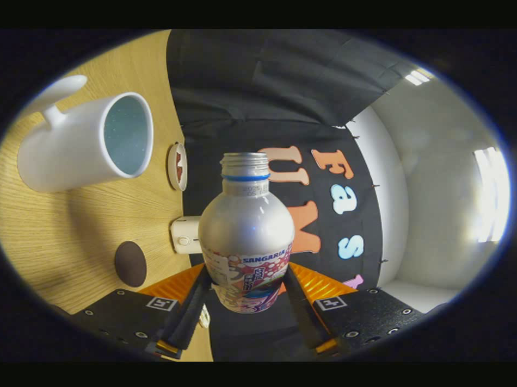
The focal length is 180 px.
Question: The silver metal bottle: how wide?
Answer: 6.1 cm.

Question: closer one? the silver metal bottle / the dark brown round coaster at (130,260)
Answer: The silver metal bottle.

